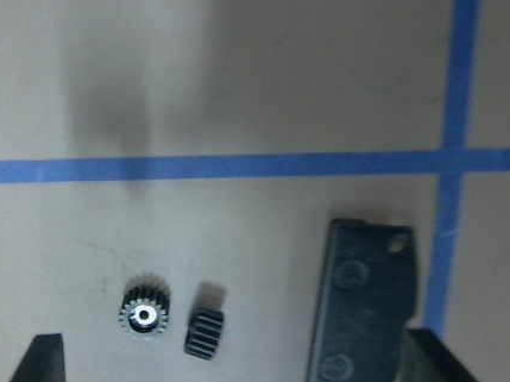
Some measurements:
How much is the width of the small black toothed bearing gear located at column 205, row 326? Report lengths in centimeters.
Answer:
1.4 cm
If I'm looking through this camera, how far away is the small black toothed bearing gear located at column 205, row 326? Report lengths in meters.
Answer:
0.240 m
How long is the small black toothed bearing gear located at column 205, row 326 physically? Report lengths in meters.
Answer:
0.022 m
